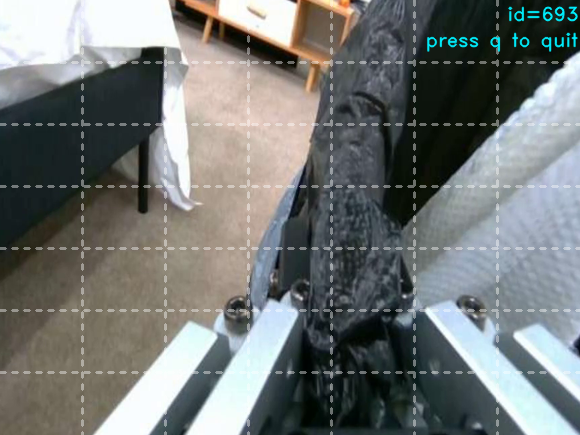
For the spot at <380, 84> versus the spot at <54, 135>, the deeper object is the spot at <54, 135>.
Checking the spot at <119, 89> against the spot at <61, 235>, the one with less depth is the spot at <119, 89>.
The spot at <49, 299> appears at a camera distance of 0.678 m.
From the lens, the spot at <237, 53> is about 2.110 m away.
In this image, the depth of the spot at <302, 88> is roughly 2.015 m.
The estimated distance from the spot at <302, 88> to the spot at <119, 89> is 1.478 m.
